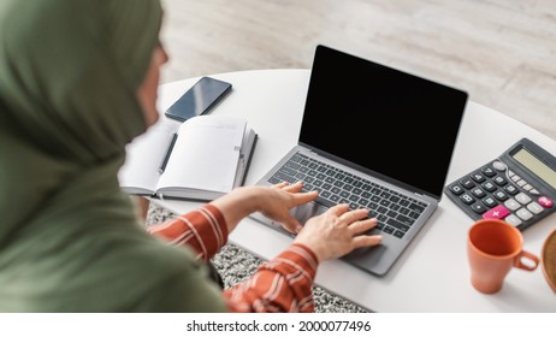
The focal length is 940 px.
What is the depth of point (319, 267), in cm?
140.5
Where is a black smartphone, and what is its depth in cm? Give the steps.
Pixel: (199, 99)
Edge pixels: (166, 116), (226, 82)
Apparent size = sqrt((226 - 166)^2 + (116 - 82)^2) = 69 px
True size: about 12.7 cm
Distance from the camera = focal length * true size / apparent size = 940 * 12.7 / 69 = 173.0 cm
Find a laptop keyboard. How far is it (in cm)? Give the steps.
Pixel: (352, 193)
Edge pixels: (283, 165), (415, 219)
Apparent size = sqrt((415 - 283)^2 + (219 - 165)^2) = 143 px
True size: about 22.9 cm
Distance from the camera = focal length * true size / apparent size = 940 * 22.9 / 143 = 150.5 cm
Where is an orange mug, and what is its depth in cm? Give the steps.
Pixel: (496, 254)
Edge pixels: (490, 293), (501, 220)
Apparent size = sqrt((501 - 490)^2 + (293 - 220)^2) = 74 px
True size: about 10.4 cm
Distance from the camera = focal length * true size / apparent size = 940 * 10.4 / 74 = 132.1 cm
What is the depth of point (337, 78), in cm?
150.9
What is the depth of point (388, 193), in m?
1.494
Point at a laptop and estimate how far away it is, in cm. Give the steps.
Pixel: (373, 148)
Edge pixels: (371, 61), (373, 273)
Apparent size = sqrt((373 - 371)^2 + (273 - 61)^2) = 212 px
True size: about 33.7 cm
Distance from the camera = focal length * true size / apparent size = 940 * 33.7 / 212 = 149.4 cm
